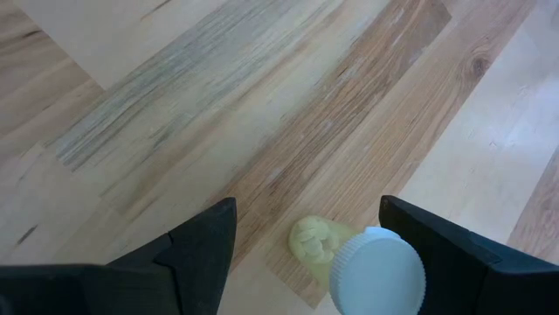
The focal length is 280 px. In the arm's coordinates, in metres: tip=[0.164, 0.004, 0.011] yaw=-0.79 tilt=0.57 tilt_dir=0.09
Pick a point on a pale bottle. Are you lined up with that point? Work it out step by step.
Pale bottle: at (371, 271)
Spot straight below the gripper: (284, 205)
Gap right in the image ≈ -0.006 m (as if seen from straight overhead; perspective puts the point's pixel right of the landing spot)
Gap up in the image ≈ -0.011 m
Image right, in the arm's axes = (cos(yaw), sin(yaw)) = (cos(-0.79), sin(-0.79)) = (0.704, -0.710)
Image up, in the arm's axes = (-sin(yaw), cos(yaw)) = (0.710, 0.704)
Move = gap right × image right + gap up × image up = -0.006 × (0.704, -0.710) + (-0.011) × (0.710, 0.704) = (-0.012, -0.003) m
New position = tip + move = (0.164, 0.004) + (-0.012, -0.003) = (0.152, 0.001) m
Length of the move = √((-0.012)² + (-0.003)²) = 0.012 m
Lined up (within 0.02 m)? 0.012 < 0.02, so yes
